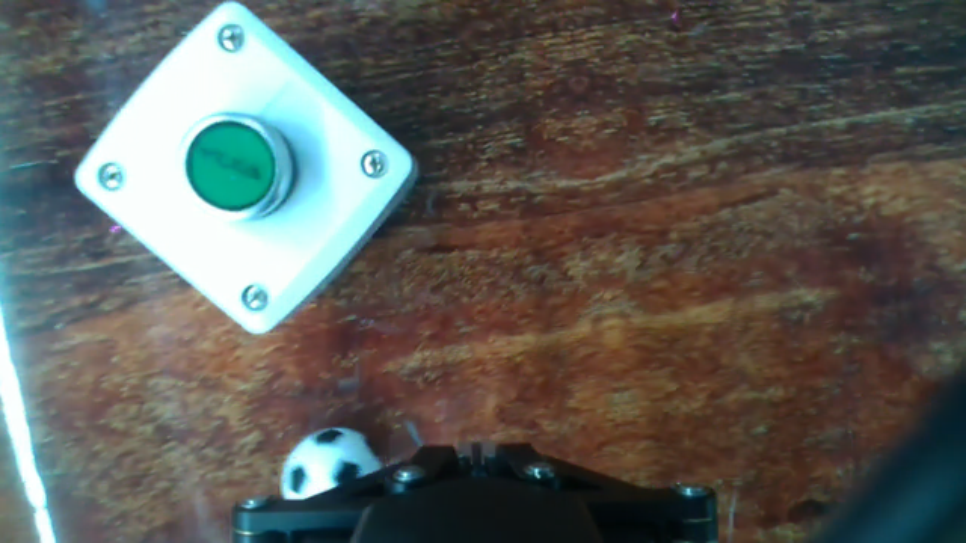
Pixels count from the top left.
**Question:** If only the right half of the picture were blacked out, would the soccer ball be mostly blacked out too?
**Answer:** No.

**Question:** If air were blown at the soccer ball from the outside inward toward the photo's middle, which way would the soccer ball be pushed, left or right?
**Answer:** Right.

